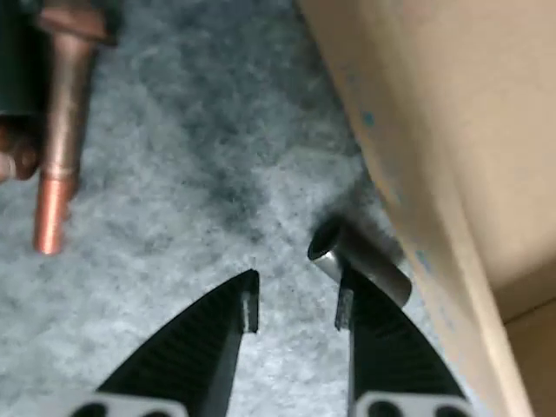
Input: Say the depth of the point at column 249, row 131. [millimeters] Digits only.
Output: 123
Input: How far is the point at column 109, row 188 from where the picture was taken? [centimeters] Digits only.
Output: 12.2
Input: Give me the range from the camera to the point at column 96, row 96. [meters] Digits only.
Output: 0.114
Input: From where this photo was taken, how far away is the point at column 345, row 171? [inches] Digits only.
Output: 5.1
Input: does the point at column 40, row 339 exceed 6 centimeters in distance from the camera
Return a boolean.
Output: true
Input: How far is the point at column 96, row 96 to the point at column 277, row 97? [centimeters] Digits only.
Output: 5.3
